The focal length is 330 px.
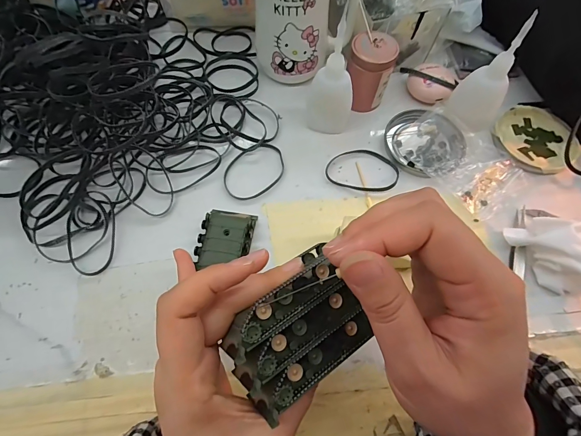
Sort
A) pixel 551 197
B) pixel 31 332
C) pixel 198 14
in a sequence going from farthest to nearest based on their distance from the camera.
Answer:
1. pixel 198 14
2. pixel 551 197
3. pixel 31 332

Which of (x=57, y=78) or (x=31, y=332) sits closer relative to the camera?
(x=31, y=332)

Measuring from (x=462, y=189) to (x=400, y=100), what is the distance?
12.7 centimetres

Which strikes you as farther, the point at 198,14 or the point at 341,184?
the point at 198,14

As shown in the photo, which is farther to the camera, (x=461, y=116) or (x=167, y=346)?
(x=461, y=116)

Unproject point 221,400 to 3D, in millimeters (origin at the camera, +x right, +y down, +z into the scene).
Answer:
(-33, 88, 158)

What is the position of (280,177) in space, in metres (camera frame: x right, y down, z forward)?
(-0.010, -0.039, 0.321)

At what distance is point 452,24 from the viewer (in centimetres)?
38.8

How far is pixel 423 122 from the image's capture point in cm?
34.1

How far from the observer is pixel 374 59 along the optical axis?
0.307 meters

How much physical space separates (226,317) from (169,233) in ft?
0.499

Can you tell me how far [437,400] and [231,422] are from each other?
95mm

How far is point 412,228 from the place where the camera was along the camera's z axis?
127mm

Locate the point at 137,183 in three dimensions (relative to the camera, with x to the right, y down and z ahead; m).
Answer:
(-0.144, -0.032, 0.309)

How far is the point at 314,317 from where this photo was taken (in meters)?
0.168

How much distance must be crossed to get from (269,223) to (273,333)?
15.3 cm

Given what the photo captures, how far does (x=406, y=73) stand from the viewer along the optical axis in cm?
36.9

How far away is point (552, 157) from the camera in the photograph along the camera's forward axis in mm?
333

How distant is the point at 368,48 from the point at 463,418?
0.978 feet

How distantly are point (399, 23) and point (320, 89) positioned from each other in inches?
4.53

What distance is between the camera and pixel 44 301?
0.267m

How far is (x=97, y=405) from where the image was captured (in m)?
0.234

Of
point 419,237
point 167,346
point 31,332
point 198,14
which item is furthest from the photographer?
point 198,14
